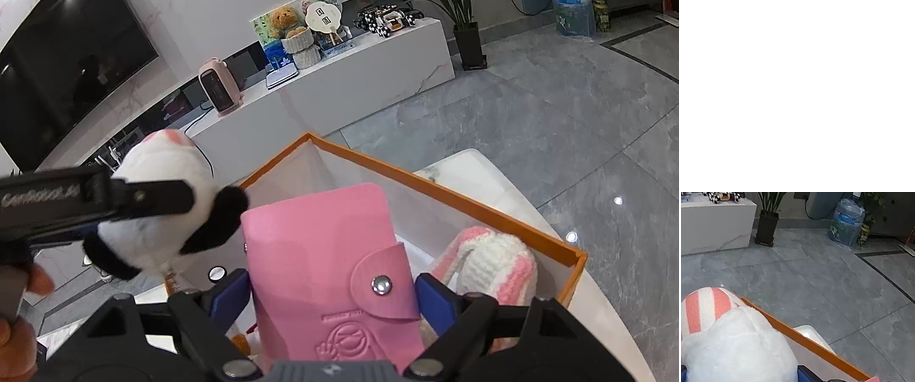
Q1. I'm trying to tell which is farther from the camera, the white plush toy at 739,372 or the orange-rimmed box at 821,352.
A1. The orange-rimmed box.

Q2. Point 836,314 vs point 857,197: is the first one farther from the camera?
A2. No.

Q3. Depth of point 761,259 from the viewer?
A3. 1.52 meters.

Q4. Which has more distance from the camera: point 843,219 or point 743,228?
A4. Point 843,219.

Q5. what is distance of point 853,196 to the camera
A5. 2.03 meters.

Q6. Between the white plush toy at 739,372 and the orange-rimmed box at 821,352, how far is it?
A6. 0.21 meters.

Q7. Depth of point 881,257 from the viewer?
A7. 2.30 meters.

